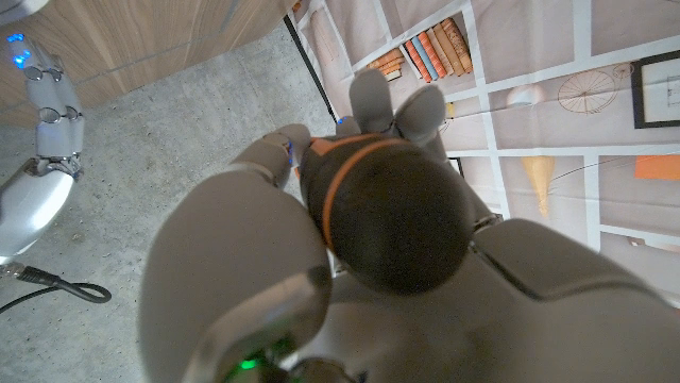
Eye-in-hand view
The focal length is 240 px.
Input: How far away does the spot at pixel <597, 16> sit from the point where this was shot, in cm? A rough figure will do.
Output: 33 centimetres
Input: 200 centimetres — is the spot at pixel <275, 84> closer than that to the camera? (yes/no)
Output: yes
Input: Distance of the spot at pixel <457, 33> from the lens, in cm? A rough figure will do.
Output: 48 centimetres
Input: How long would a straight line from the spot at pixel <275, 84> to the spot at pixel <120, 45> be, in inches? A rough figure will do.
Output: 22 inches
